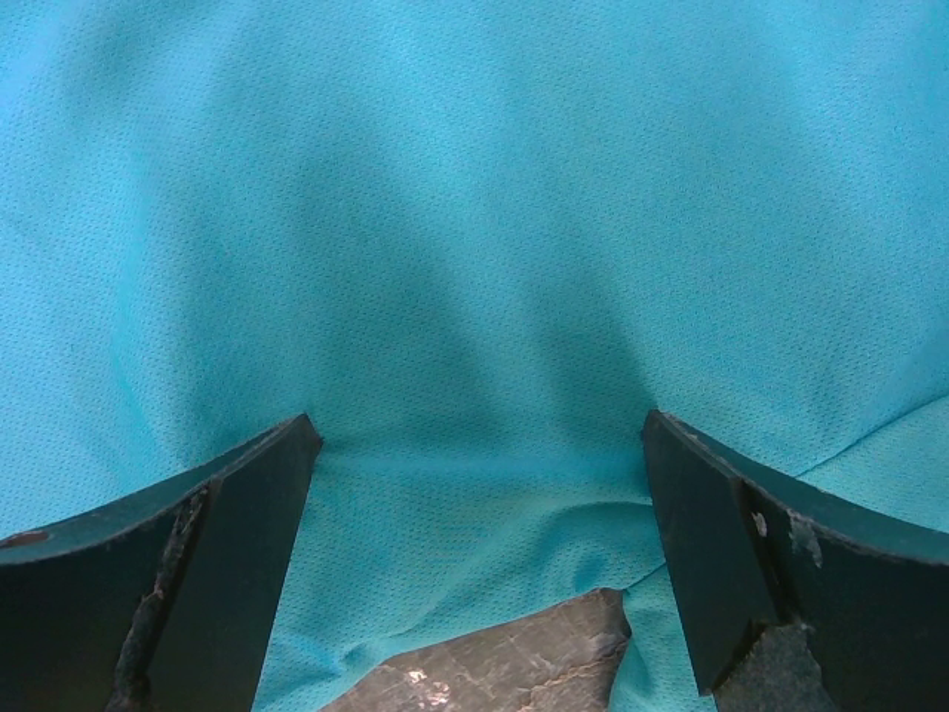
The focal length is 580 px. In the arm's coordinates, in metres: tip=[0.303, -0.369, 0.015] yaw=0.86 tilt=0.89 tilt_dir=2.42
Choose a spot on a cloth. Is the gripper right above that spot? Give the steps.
Cloth: at (472, 233)
Where the gripper would land: (476, 430)
Offset right in the image ≈ 0.000 m
Offset up in the image ≈ 0.051 m
Image right, in the arm's axes = (cos(yaw), sin(yaw)) = (cos(0.86), sin(0.86)) = (0.652, 0.758)
Image up, in the arm's axes = (-sin(yaw), cos(yaw)) = (-0.758, 0.652)
Move = offset right × image right + offset up × image up = 0.000 × (0.652, 0.758) + 0.051 × (-0.758, 0.652) = (-0.039, 0.033) m
New position = tip + move = (0.303, -0.369) + (-0.039, 0.033) = (0.264, -0.336) m
Distance to move = √((-0.039)² + 0.033²) = 0.051 m
Lined up (within 0.02 m)? 0.051 ≥ 0.02, so no
